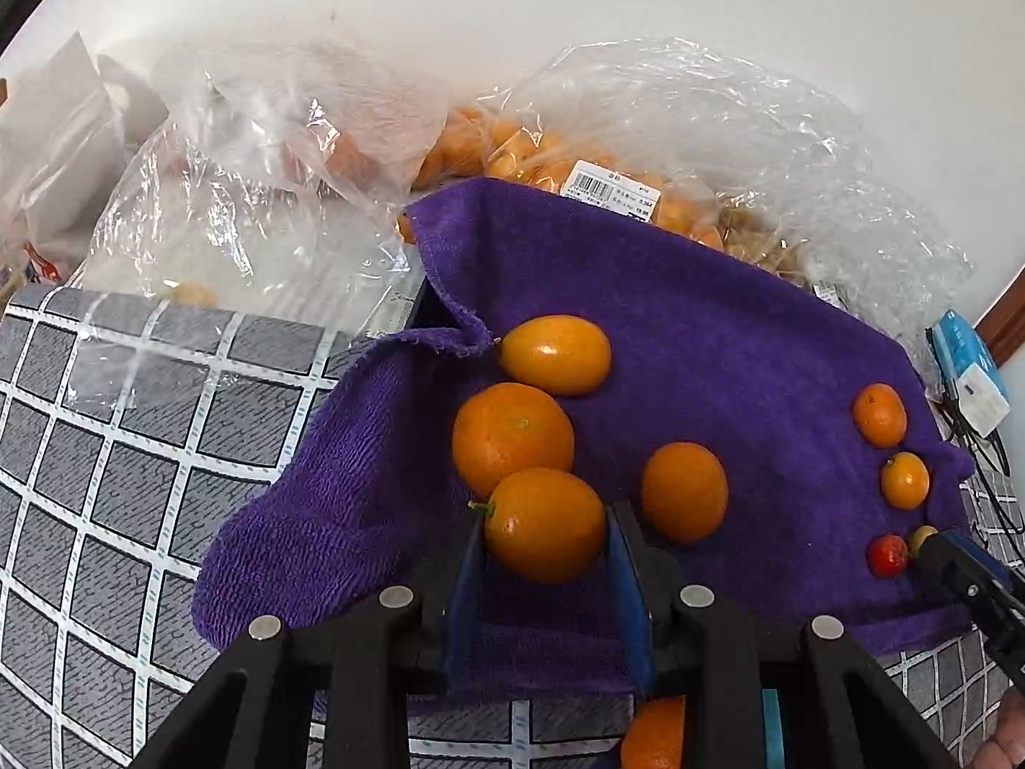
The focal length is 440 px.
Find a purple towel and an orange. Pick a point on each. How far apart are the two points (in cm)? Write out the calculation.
Purple towel: pixel (729, 359), depth ~ 22.6 cm
Orange: pixel (509, 428), depth ~ 13.1 cm
Difference in the image plane ~ 11.5 cm
Depth difference = 22.6 - 13.1 = 9.5 cm
Straight-line distance = sqrt(difference in the image plane**2 + depth difference**2) = sqrt(11.5**2 + 9.5**2) = 14.9 cm
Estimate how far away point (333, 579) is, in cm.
8.4
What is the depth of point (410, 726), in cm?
10.0
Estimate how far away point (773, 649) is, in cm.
6.4
